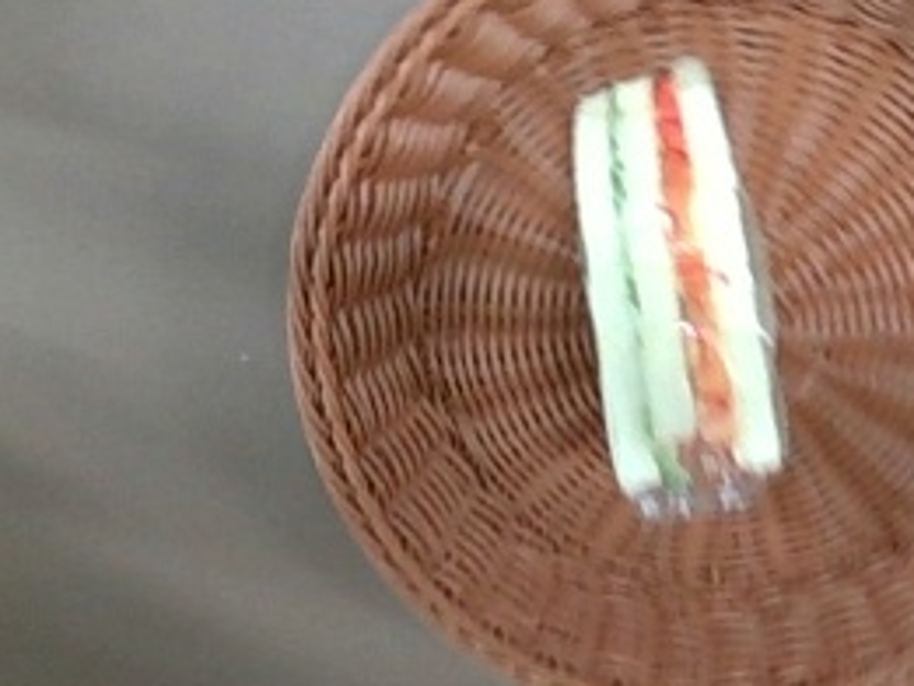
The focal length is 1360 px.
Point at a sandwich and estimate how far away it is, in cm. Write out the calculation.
Location: (674, 285)
Opposite edges: (591, 297), (757, 274)
Apparent size = √((757 - 591)² + (297 - 274)²) = 168 px
True size ≈ 5.1 cm
Depth = focal length · true size / apparent size = 1360 · 5.1 / 168 = 41.3 cm
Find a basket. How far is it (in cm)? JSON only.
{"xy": [453, 551], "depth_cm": 49.8}
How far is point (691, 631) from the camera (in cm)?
51.1
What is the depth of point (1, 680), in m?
0.569
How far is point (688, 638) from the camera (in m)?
0.509
